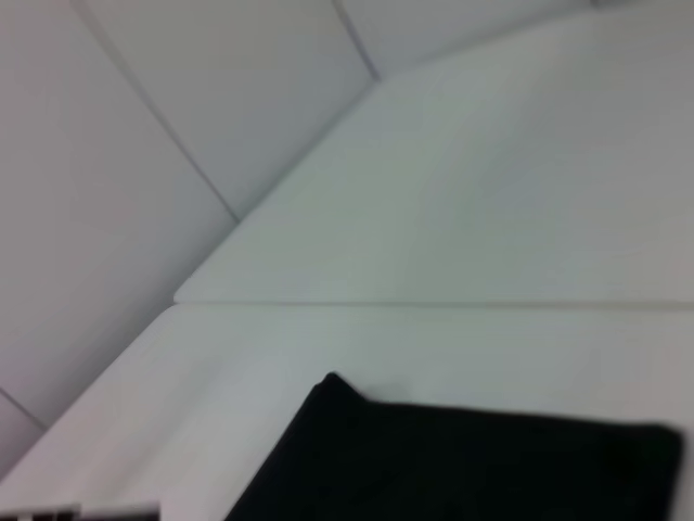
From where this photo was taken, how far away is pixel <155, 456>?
60.3 centimetres

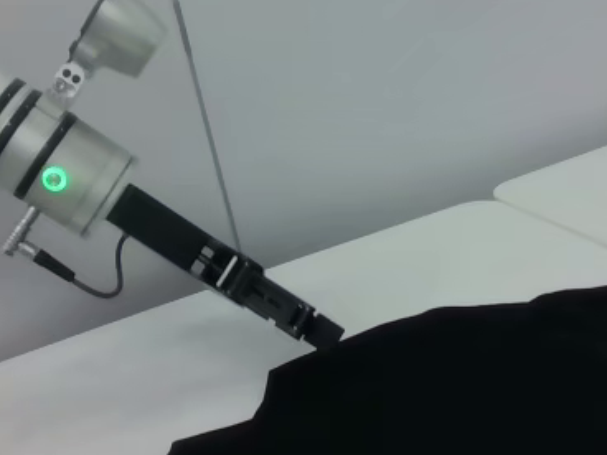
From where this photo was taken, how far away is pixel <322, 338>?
61.5 centimetres

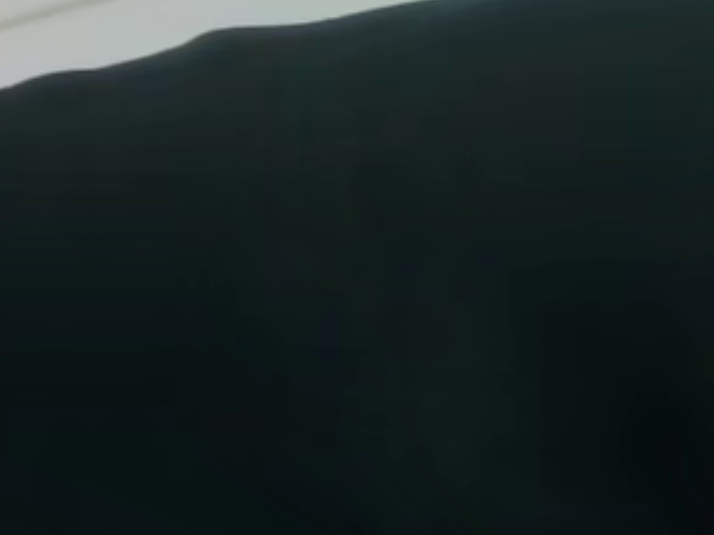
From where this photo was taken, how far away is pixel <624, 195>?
30.0 centimetres

